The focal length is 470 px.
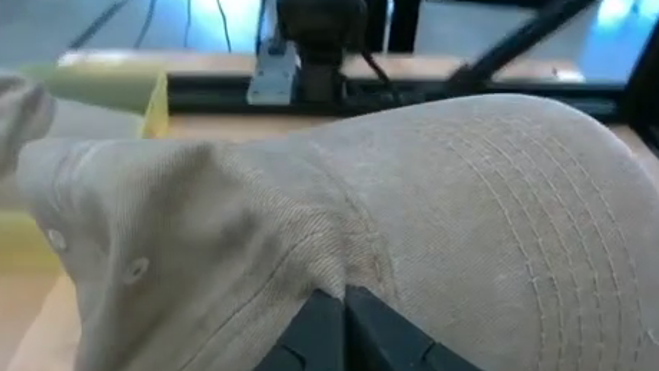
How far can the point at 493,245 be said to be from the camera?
0.12 metres

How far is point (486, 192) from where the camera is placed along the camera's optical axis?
12.9 centimetres

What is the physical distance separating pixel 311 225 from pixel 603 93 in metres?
0.60

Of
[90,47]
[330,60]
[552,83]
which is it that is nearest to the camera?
[330,60]

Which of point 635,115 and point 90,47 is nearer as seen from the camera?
point 635,115

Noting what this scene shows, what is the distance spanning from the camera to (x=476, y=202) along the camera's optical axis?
12.8 centimetres

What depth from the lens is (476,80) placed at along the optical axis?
1.741 feet

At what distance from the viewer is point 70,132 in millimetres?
384

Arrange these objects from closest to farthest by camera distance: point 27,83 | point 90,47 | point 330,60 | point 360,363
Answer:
1. point 360,363
2. point 27,83
3. point 330,60
4. point 90,47

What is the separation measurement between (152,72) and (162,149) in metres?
0.42

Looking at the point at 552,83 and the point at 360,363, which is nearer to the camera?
the point at 360,363

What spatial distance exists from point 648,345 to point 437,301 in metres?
0.06

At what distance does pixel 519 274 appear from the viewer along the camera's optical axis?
0.12 meters

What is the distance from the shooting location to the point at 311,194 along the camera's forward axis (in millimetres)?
118

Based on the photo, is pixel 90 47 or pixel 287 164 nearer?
pixel 287 164

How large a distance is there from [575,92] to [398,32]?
40.1cm

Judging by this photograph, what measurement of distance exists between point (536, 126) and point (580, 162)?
0.053 feet

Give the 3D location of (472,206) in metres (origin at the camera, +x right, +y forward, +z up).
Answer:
(0.038, 0.127, -0.006)

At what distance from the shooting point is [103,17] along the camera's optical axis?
323.6cm

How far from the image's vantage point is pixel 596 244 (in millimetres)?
126

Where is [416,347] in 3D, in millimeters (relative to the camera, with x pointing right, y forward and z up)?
(14, 73, -26)

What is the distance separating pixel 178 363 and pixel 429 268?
7.1 centimetres

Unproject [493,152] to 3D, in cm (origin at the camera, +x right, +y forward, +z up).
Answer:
(4.6, 13.7, 0.9)
